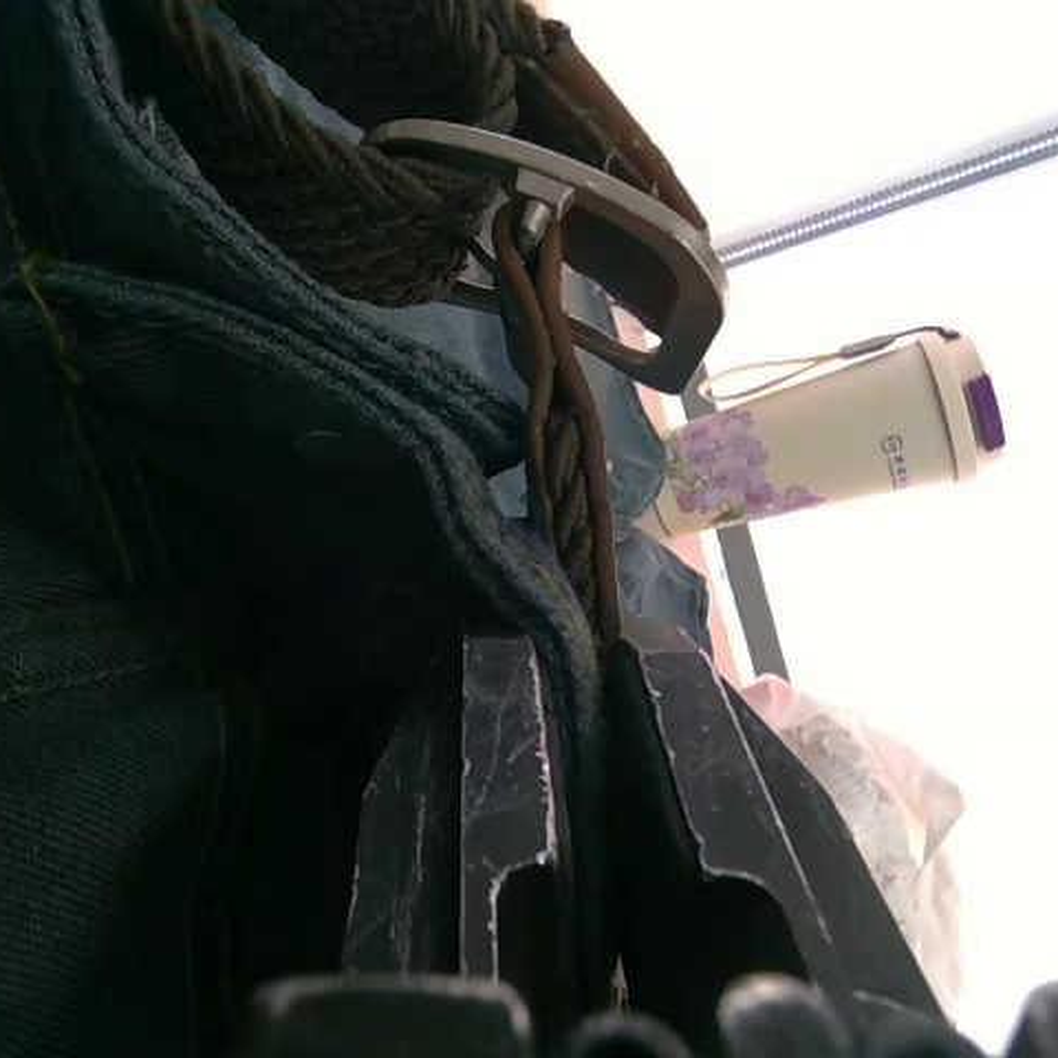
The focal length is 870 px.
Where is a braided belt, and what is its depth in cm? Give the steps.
Location: (479, 98)
Endpoints: (401, 305), (628, 113)
Apparent size = √((628 - 401)² + (305 - 113)²) = 297 px
Physical size ≈ 4.3 cm
Depth = focal length × physical size / apparent size = 870 × 4.3 / 297 = 12.6 cm
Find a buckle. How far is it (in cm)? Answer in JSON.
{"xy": [660, 265], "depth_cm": 12.0}
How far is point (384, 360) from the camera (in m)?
0.088
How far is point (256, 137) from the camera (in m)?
0.100
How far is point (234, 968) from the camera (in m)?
0.094
